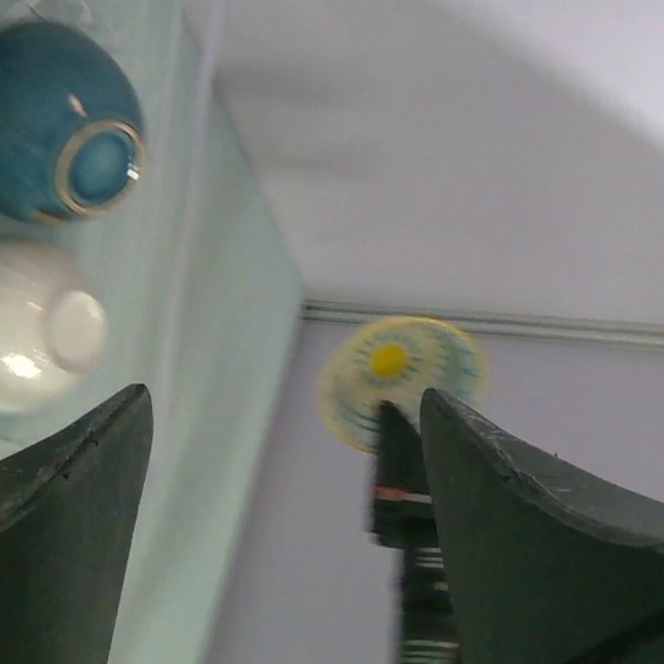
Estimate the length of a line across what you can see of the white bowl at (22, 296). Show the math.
Real size: about 10.4 cm
Opposite edges: (18, 240), (43, 404)
Size in the image = sqrt((43 - 18)^2 + (404 - 240)^2) = 166 px
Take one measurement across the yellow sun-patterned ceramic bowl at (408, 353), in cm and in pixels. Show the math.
Real size: about 12.8 cm
Opposite edges: (319, 411), (472, 338)
Size in the image = sqrt((472 - 319)^2 + (411 - 338)^2) = 170 px
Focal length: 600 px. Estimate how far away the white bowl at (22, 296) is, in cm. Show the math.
Depth = focal length * real size / size in the image = 600 * 10.4 / 166 = 37.6 cm
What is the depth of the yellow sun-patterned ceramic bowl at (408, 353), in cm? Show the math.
Depth = focal length * real size / size in the image = 600 * 12.8 / 170 = 45.2 cm
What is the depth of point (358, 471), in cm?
90.4
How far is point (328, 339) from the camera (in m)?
1.031
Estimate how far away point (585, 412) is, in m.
0.858
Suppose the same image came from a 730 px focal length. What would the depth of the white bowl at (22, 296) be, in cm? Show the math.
Depth = focal length * real size / size in the image = 730 * 10.4 / 166 = 45.7 cm
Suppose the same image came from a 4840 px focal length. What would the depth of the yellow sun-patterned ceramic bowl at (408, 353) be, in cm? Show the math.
Depth = focal length * real size / size in the image = 4840 * 12.8 / 170 = 364.4 cm
